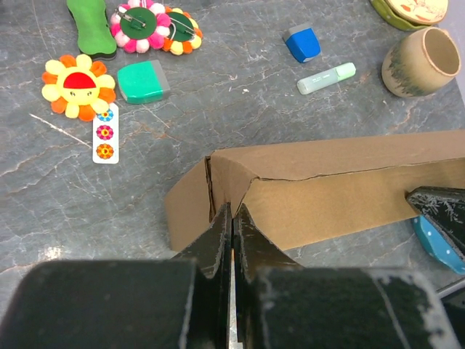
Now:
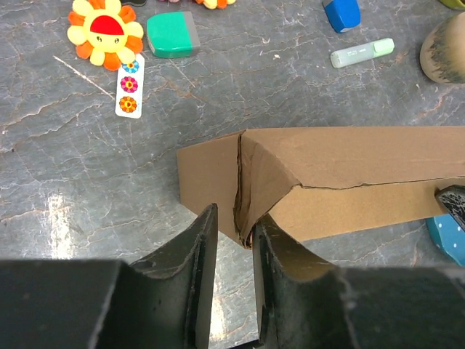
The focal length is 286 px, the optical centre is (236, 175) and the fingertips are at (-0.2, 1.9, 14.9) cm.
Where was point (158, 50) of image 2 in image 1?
[130, 98]
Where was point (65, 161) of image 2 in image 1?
[45, 213]
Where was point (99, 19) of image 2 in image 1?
[71, 76]
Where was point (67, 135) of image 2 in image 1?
[47, 187]
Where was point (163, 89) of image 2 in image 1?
[139, 133]
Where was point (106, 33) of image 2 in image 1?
[79, 87]
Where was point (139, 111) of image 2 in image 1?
[116, 156]
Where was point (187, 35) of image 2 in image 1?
[157, 81]
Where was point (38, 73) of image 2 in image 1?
[16, 131]
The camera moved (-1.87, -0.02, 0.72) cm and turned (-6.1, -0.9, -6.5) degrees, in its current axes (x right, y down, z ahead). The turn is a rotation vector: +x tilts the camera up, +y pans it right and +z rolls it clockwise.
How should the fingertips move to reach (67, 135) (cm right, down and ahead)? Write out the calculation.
In image 1: (47, 187)
Lens distortion: small, but the shift is too small to rely on once the turn is undone
Estimated depth ≈ 27.9 cm
Right of the camera ≈ -16.7 cm
Down from the camera ≈ -3.9 cm
From the fingertips = (right, down, depth) - fingertips = (-16.7, -3.9, 27.9) - (-0.2, 1.9, 14.9) = (-16.5, -5.8, 13.0) cm
Between the fingers? no
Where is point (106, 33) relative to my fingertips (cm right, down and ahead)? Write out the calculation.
In image 1: (79, 87)
Lens distortion: small
Corrected for the turn = (79, 87) rotated by (6.1, 0.9, 6.5) degrees = (91, 35)
Disparity in x = 91 - 106 = -15 px
Pixels from centre = 91 - 236 = -145 px
Depth = (focal length · move right - pixels from centre · move ahead) / disparity = (286 · (-1.87) - (-145) · 0.72) / (-15) = (-534.82 - (-104.4)) / (-15) = -430.42 / (-15) = 28.7 cm
Right of the camera ≈ -13.3 cm
Down from the camera ≈ -14.5 cm
From the fingertips = (right, down, depth) - fingertips = (-13.3, -14.5, 28.7) - (-0.2, 1.9, 14.9) = (-13.1, -16.4, 13.8) cm
Between the fingers? no
